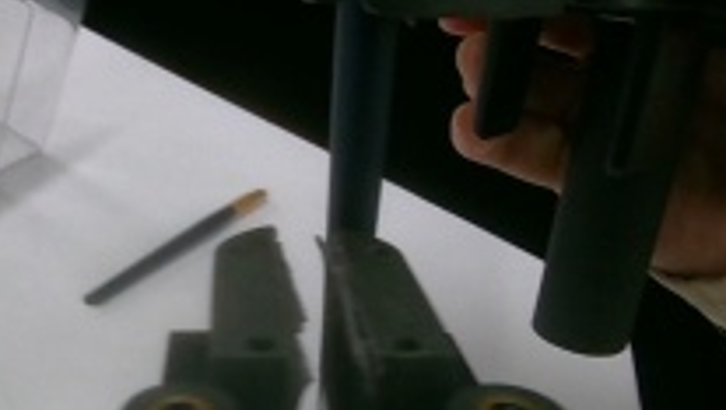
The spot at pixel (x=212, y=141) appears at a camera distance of 43.3 centimetres.
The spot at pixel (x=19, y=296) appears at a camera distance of 25.6 centimetres.
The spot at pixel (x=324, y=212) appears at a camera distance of 42.4 centimetres.
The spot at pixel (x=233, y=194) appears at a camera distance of 39.3 centimetres.
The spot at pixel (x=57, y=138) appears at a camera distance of 35.8 centimetres.
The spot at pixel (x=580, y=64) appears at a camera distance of 19.1 centimetres.
